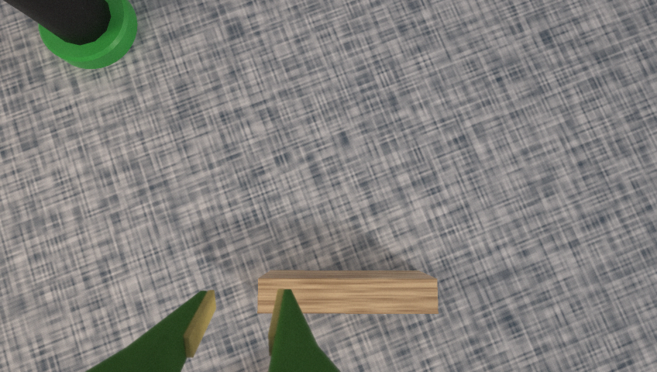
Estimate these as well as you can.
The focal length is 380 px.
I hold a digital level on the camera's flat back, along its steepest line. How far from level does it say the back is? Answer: Roughly 7 degrees
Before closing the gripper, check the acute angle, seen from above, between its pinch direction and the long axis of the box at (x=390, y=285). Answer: Roughly 1 degree
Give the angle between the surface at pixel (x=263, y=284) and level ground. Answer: Roughly 2 degrees
